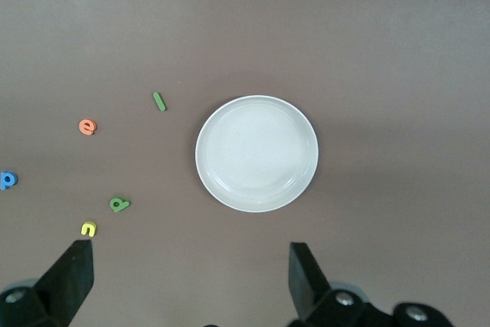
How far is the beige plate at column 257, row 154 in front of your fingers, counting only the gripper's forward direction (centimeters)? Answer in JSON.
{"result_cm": 39.7}

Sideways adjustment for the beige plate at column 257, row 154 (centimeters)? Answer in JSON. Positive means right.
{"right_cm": 8.4}

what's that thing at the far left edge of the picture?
it's a small blue letter piece that looks like a p.

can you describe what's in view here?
a white plate sits on a plain greyish-brown surface, with a few small colorful letter pieces scattered to its left. the dark gripper fingers poke in along the bottom edge.

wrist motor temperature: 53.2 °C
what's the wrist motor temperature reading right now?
the wrist motor is reading 53.2 °c.

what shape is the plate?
round, like a circle

